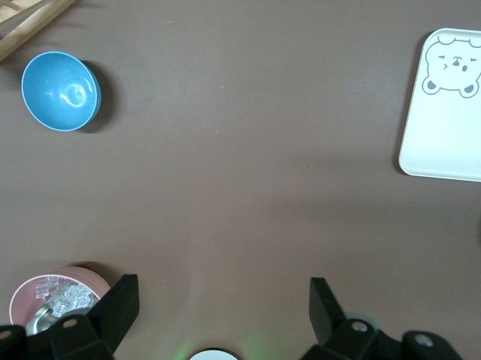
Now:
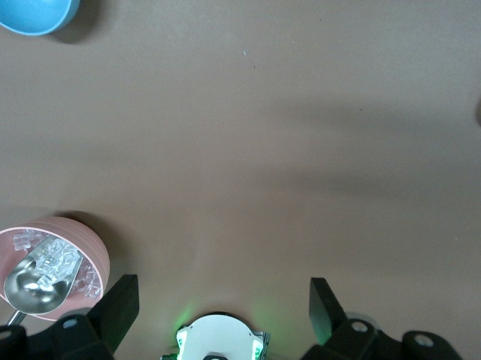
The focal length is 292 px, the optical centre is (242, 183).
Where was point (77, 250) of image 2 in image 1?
[89, 294]
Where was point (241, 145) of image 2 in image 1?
[220, 199]
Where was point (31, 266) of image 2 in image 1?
[48, 313]
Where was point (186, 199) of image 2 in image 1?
[179, 245]
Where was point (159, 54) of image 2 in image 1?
[155, 136]
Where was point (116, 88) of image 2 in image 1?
[123, 162]
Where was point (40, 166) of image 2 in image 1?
[61, 225]
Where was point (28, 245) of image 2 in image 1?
[47, 293]
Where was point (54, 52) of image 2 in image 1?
[78, 140]
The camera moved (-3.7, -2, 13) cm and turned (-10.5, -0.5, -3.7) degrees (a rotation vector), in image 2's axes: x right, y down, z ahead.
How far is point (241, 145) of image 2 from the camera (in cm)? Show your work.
Same point in image 1: (220, 199)
Lens distortion: small
With the camera's turn undone = (220, 199) rotated by (10.5, 0.5, 3.7) degrees = (223, 144)
Shift in x = 223 - 241 = -18 px
Pixels from centre = 223 - 242 = -19 px
Depth = (focal length × move right - pixels from centre × move ahead) / shift = (292 × (-3.7) - (-19) × 13) / (-18) = (-1080.4 - (-247)) / (-18) = -833.4 / (-18) = 46.3 cm
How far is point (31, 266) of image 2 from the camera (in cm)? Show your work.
Same point in image 1: (48, 313)
Lens distortion: small
With the camera's turn undone = (48, 313) rotated by (10.5, 0.5, 3.7) degrees = (57, 241)
Shift in x = 57 - 31 = 26 px
Pixels from centre = 57 - 242 = -185 px
Depth = (focal length × move right - pixels from centre × move ahead) / shift = (292 × (-3.7) - (-185) × 13) / 26 = (-1080.4 - (-2405)) / 26 = 1324.6 / 26 = 50.9 cm
